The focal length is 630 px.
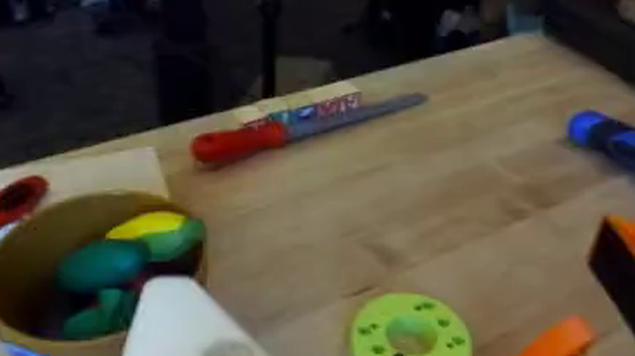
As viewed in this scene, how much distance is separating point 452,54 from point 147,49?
2226 millimetres

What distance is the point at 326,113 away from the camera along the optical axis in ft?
2.35

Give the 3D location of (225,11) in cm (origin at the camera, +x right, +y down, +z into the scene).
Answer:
(-45.7, -83.0, 316.7)

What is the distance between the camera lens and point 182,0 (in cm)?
157.6

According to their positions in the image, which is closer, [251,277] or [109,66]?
[251,277]

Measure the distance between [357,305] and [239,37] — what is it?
257.1 cm

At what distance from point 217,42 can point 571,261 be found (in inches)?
99.52

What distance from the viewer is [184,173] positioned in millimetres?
639

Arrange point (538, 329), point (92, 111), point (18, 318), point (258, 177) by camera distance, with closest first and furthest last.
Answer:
1. point (18, 318)
2. point (538, 329)
3. point (258, 177)
4. point (92, 111)

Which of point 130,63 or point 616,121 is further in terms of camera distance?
point 130,63

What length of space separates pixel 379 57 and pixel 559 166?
7.082 feet

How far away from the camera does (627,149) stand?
65.8 centimetres

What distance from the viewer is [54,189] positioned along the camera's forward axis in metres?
0.52

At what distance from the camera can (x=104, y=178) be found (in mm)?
540

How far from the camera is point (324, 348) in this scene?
1.535 ft

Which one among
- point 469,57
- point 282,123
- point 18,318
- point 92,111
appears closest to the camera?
point 18,318

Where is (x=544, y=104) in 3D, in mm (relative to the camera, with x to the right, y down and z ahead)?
(279, -90, 785)

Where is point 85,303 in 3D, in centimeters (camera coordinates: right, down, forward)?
(-15.6, 8.5, 41.9)

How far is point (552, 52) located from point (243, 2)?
2562 millimetres

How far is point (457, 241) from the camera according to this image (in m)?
0.57

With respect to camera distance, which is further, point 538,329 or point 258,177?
point 258,177

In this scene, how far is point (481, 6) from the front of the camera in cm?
246.5

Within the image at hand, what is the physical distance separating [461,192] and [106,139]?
6.168 ft
